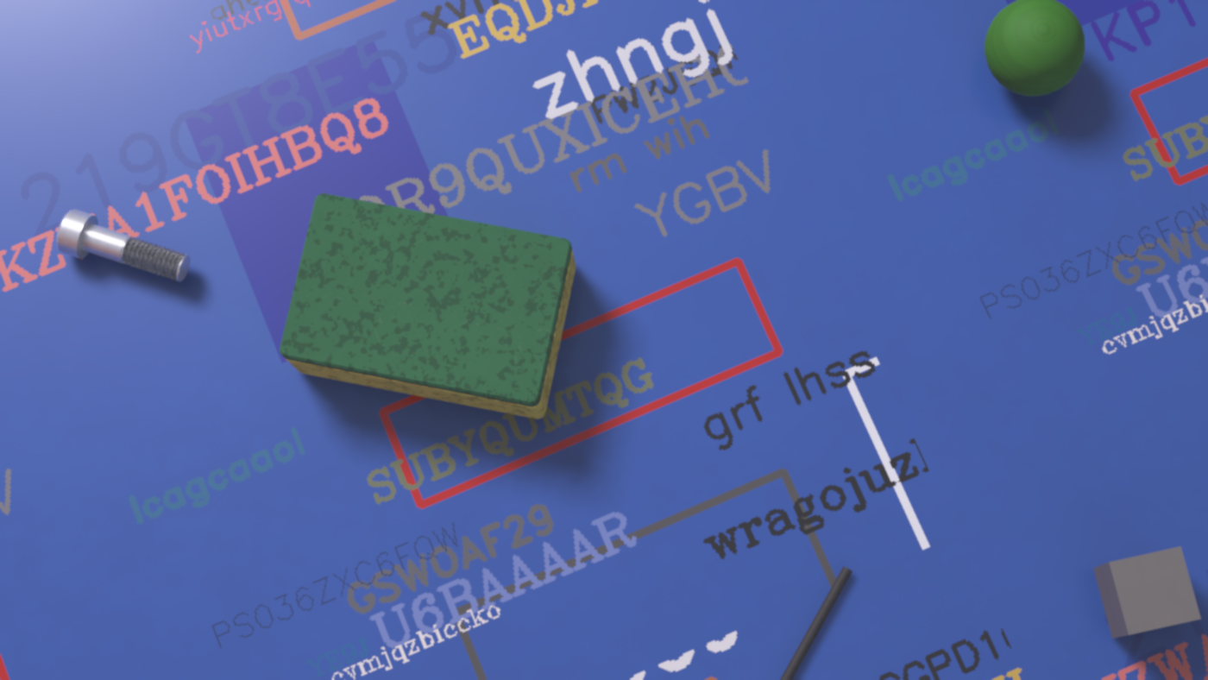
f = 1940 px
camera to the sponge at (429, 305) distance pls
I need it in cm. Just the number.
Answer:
75.4
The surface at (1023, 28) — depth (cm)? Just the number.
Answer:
76.6
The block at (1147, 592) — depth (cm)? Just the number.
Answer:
73.2
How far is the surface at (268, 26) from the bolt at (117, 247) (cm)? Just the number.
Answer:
11.5
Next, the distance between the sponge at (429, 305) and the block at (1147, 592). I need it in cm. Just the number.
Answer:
29.5
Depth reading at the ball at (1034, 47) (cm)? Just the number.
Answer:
76.5
